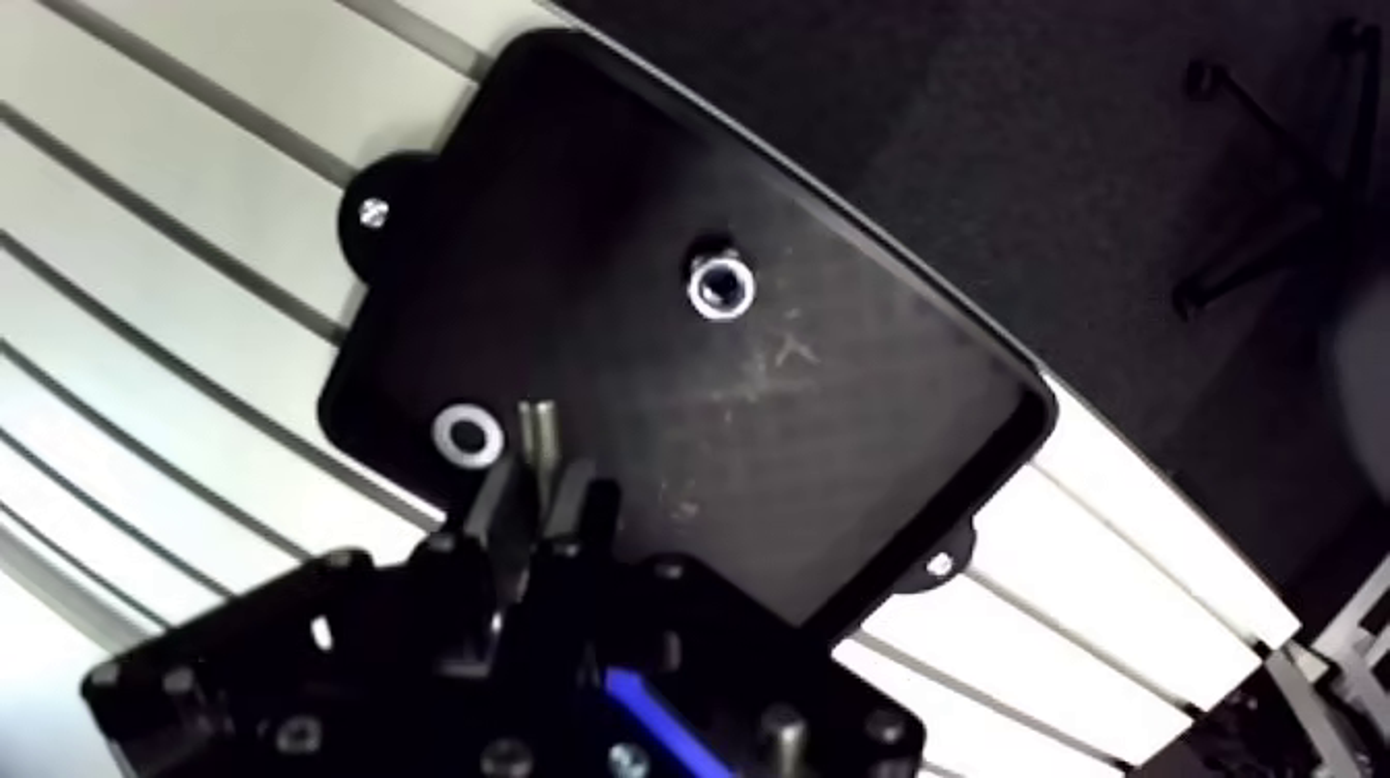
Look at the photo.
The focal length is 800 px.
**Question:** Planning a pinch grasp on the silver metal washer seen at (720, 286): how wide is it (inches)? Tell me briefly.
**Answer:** Close to 0.7 inches.

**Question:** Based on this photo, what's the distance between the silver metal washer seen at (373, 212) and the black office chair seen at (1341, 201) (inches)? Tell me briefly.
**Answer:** I get 56.5 inches.

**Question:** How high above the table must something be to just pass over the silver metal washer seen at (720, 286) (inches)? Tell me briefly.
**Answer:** It reaches 0.7 inches.

